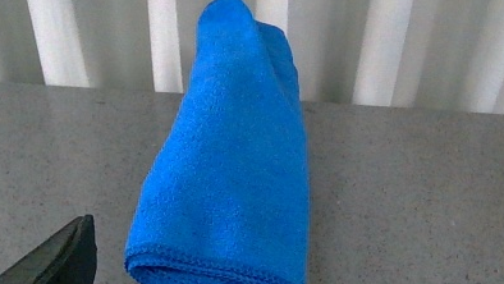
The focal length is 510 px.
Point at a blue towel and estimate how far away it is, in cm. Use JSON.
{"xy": [218, 237], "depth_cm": 29.3}
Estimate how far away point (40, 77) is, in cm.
75.3
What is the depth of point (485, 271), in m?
0.46
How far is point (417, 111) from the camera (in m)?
0.71
